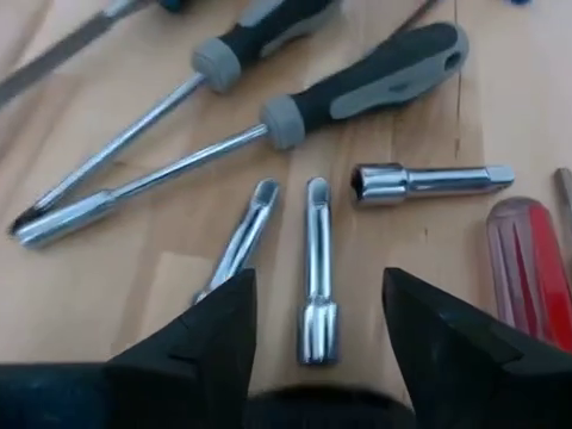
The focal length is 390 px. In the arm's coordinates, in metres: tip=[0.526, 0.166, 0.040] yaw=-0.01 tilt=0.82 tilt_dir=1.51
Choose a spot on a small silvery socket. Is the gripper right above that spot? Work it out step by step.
Small silvery socket: pixel (318, 319)
Where the gripper would land: (312, 302)
Gap right in the image ≈ 0.002 m
Gap up in the image ≈ -0.006 m
Image right, in the arm's axes = (cos(yaw), sin(yaw)) = (cos(-0.01), sin(-0.01)) = (1.000, -0.010)
Image up, in the arm's axes = (-sin(yaw), cos(yaw)) = (0.010, 1.000)
Move = gap right · image right + gap up · image up = 0.002 · (1.000, -0.010) + (-0.006) · (0.010, 1.000) = (0.002, -0.006) m
Target = tip + move = (0.526, 0.166) + (0.002, -0.006) = (0.528, 0.160) m
Distance to move = √(0.002² + (-0.006)²) = 0.006 m
Lined up (within 0.02 m)? 0.006 < 0.02, so yes
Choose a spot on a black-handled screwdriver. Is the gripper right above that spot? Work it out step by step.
Black-handled screwdriver: pixel (414, 61)
Where the gripper would land: (312, 302)
Gap right in the image ≈ 0.045 m
Gap up in the image ≈ 0.098 m
Image right, in the arm's axes = (cos(yaw), sin(yaw)) = (cos(-0.01), sin(-0.01)) = (1.000, -0.010)
Image up, in the arm's axes = (-sin(yaw), cos(yaw)) = (0.010, 1.000)
Move = gap right · image right + gap up · image up = 0.045 · (1.000, -0.010) + 0.098 · (0.010, 1.000) = (0.046, 0.098) m
Target = tip + move = (0.526, 0.166) + (0.046, 0.098) = (0.572, 0.264) m
Distance to move = √(0.046² + 0.098²) = 0.108 m
Lined up (within 0.02 m)? 0.108 ≥ 0.02, so no
